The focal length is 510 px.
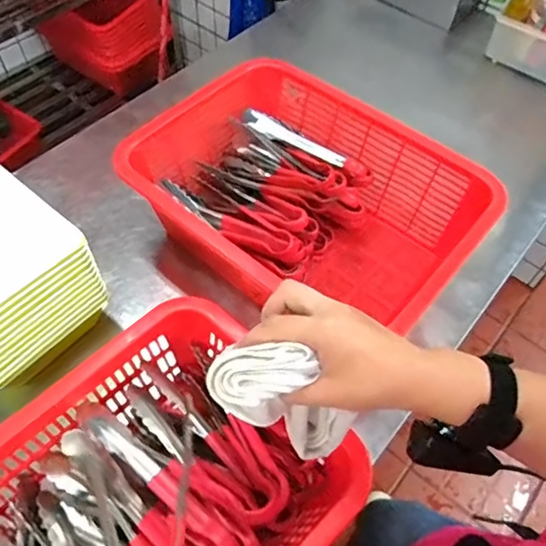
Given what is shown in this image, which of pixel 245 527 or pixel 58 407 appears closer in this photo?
pixel 245 527

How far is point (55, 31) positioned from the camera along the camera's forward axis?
1792 millimetres

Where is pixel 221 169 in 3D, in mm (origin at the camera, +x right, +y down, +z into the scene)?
(-84, -170, 831)

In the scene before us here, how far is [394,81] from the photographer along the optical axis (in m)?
1.167

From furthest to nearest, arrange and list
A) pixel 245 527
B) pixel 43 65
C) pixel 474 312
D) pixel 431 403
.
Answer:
pixel 43 65 → pixel 474 312 → pixel 245 527 → pixel 431 403

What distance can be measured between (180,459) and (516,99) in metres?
1.034

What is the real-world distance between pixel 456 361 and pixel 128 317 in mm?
533

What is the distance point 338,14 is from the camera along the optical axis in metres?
1.177

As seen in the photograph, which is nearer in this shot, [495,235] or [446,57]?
[495,235]

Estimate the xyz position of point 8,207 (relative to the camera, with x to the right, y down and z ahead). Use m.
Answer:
(-0.328, -0.081, 0.629)

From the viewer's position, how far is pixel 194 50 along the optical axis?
6.604 feet

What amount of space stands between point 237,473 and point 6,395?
0.380 meters

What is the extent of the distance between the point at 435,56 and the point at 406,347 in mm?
964

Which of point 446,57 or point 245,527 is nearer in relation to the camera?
point 245,527

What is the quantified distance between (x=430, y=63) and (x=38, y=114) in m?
1.464

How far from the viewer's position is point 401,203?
2.710 feet

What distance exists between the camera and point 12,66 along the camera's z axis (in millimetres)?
2009

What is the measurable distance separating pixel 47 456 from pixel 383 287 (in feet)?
1.724

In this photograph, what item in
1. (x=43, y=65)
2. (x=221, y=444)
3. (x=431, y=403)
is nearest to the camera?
(x=431, y=403)

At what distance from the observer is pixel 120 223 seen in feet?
2.857

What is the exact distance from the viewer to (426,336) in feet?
2.549

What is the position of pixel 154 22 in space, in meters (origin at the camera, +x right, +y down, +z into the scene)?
(-0.416, -0.875, 1.776)

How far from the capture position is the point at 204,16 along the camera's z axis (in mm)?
1872
